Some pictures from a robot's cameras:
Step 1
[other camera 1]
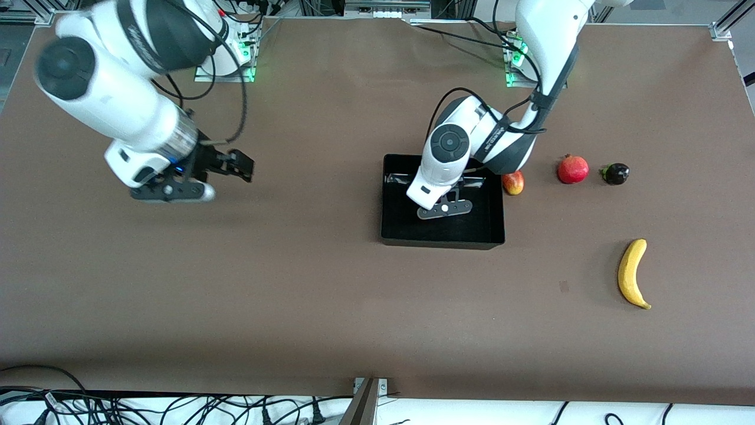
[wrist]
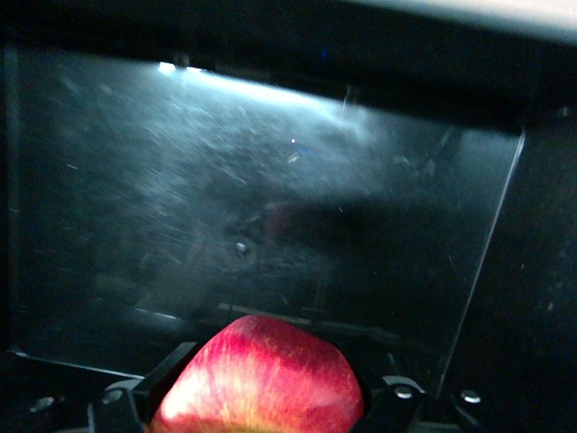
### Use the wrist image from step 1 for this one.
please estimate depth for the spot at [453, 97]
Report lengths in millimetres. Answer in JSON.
{"result_mm": 191}

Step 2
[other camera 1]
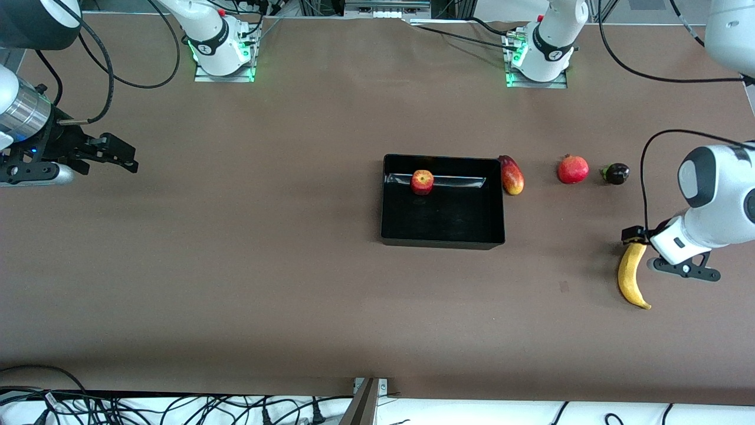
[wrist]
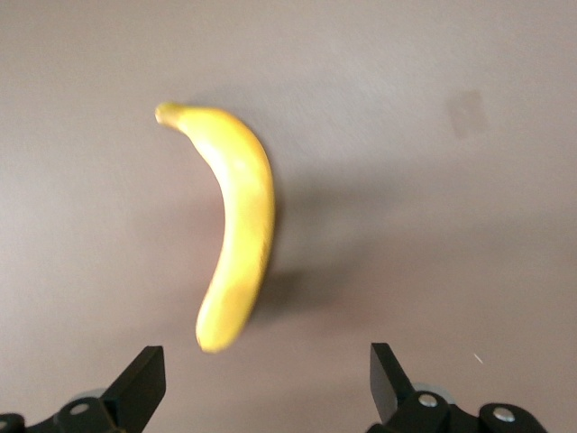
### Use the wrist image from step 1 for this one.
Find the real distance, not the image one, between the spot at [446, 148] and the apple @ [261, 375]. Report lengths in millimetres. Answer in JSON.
{"result_mm": 165}

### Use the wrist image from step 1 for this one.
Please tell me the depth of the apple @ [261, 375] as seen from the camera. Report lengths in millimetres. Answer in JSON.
{"result_mm": 101}

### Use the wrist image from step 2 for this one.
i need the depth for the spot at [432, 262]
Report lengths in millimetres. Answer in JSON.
{"result_mm": 267}

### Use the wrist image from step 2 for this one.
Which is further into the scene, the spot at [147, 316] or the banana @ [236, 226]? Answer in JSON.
{"result": "spot at [147, 316]"}

